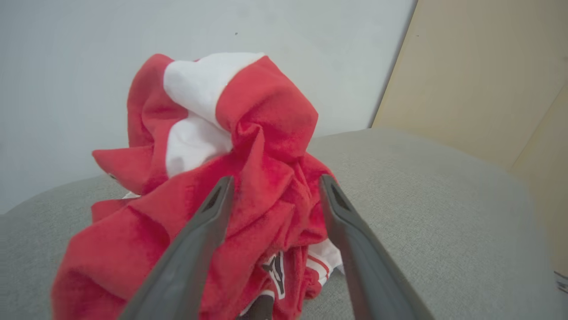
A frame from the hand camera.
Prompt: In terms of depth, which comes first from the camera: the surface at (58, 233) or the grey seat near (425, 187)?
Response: surface at (58, 233)

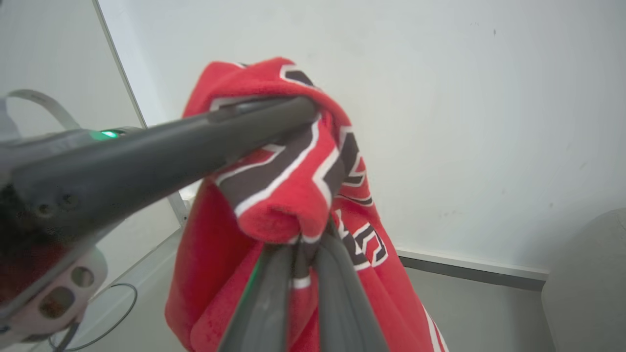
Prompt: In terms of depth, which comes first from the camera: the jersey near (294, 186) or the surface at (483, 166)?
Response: jersey near (294, 186)

